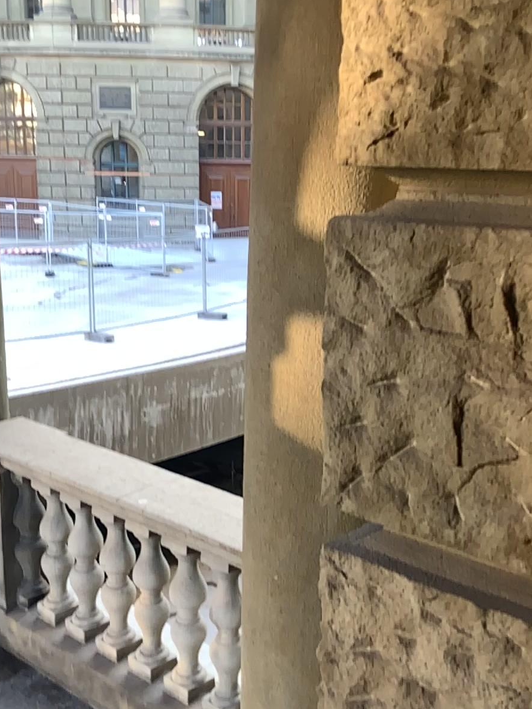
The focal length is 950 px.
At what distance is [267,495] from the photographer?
2084 mm

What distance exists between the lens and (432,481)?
131 cm

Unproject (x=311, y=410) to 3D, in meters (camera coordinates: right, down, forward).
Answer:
(0.09, 0.11, 1.95)

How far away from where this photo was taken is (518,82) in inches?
44.6

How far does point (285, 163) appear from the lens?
6.34ft

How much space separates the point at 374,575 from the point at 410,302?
1.40 ft

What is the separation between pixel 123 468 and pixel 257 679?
1884 mm

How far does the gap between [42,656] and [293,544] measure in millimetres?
2563

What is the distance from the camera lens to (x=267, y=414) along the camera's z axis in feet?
6.68

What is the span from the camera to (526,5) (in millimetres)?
1109

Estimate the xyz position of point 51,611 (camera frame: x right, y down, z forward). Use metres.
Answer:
(-0.97, 1.16, 4.32)

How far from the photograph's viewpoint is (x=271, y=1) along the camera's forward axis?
74.4 inches

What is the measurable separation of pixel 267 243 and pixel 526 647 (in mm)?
1024

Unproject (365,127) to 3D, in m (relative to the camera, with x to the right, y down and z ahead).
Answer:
(0.14, -0.31, 1.30)

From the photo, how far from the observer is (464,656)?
51.8 inches

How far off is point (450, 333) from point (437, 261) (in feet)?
0.32

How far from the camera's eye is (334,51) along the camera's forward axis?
5.90 feet
